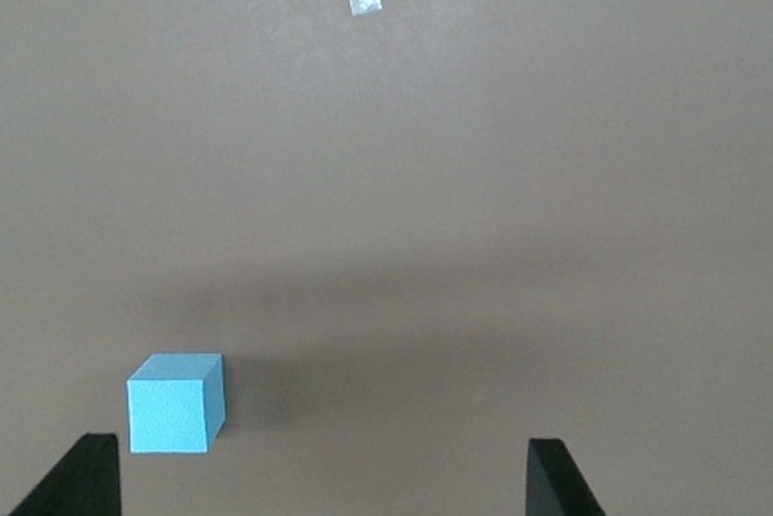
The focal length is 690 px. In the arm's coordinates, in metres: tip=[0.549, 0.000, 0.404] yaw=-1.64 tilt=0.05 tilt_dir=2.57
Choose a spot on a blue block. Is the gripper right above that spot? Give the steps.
Blue block: pixel (175, 395)
Spot straight below the gripper: (369, 200)
Error right in the picture ≈ -0.151 m
Error up in the picture ≈ -0.140 m
Picture right, in the arm's axes = (cos(yaw), sin(yaw)) = (cos(-1.64), sin(-1.64)) = (-0.069, -0.998)
Picture up, in the arm's axes = (-sin(yaw), cos(yaw)) = (0.998, -0.069)
Move = error right * picture right + error up * picture up = -0.151 * (-0.069, -0.998) + (-0.140) * (0.998, -0.069) = (-0.129, 0.160) m
New position = tip + move = (0.549, 0.000) + (-0.129, 0.160) = (0.420, 0.160) m
Length of the move = sqrt((-0.129)^2 + 0.160^2) = 0.206 m
Lined up (within 0.02 m)? 0.206 >= 0.02, so no
